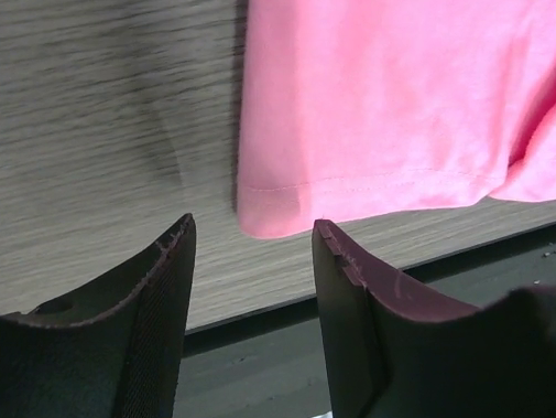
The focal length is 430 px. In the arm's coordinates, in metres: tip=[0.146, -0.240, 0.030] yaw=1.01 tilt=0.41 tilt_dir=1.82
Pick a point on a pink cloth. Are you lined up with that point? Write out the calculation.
Pink cloth: pixel (433, 45)
Spot straight below the gripper: (244, 199)
Offset right in the picture: about 0.068 m
Offset up in the picture: about 0.052 m
Picture right, in the arm's axes = (cos(yaw), sin(yaw)) = (cos(1.01), sin(1.01)) = (0.532, 0.847)
Picture up, in the arm's axes = (-sin(yaw), cos(yaw)) = (-0.847, 0.532)
Move = offset right * picture right + offset up * picture up = 0.068 * (0.532, 0.847) + 0.052 * (-0.847, 0.532) = (-0.008, 0.085) m
New position = tip + move = (0.146, -0.240) + (-0.008, 0.085) = (0.138, -0.155) m
Distance to move = sqrt((-0.008)^2 + 0.085^2) = 0.085 m
Lined up (within 0.02 m)? 0.085 >= 0.02, so no
